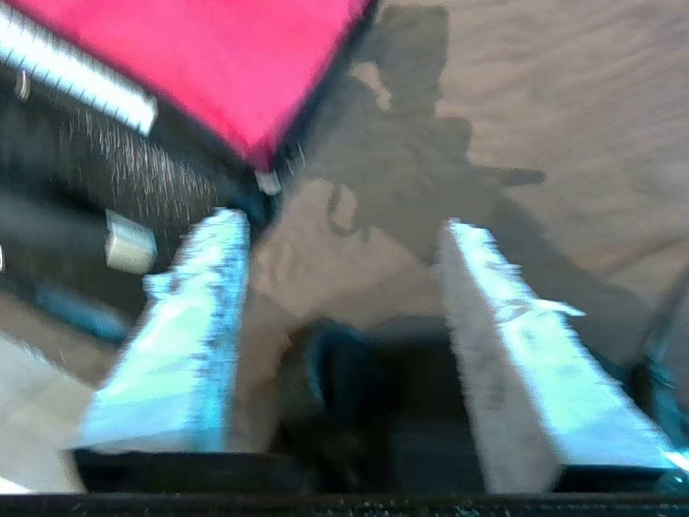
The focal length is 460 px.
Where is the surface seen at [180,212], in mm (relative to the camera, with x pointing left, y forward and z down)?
(92, 253, -26)

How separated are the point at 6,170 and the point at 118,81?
0.091 metres

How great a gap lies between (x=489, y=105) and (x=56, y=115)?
0.927ft

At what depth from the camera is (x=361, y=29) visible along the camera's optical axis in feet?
1.040

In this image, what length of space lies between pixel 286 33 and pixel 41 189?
0.165 metres

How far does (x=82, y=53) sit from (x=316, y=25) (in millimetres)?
128

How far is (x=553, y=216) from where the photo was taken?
0.405m

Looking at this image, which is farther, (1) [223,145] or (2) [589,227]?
(2) [589,227]

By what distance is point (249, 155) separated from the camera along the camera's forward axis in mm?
243

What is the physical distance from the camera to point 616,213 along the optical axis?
401 mm

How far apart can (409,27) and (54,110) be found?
0.228m

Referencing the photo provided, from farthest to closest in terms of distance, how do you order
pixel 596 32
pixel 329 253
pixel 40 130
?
pixel 329 253 → pixel 596 32 → pixel 40 130

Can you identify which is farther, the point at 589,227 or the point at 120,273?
the point at 589,227

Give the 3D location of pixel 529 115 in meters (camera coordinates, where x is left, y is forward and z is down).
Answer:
(-0.134, 0.352, -0.104)

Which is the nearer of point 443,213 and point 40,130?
point 40,130

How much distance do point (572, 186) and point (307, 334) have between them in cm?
28.4

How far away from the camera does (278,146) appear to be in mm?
250

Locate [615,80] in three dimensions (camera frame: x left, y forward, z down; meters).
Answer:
(-0.184, 0.335, -0.122)

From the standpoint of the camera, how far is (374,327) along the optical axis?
50.3 cm

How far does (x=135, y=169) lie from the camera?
23.7 centimetres

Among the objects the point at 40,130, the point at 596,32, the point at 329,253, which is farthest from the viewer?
the point at 329,253

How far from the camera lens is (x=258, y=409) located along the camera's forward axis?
0.608 meters

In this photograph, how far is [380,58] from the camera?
0.332m
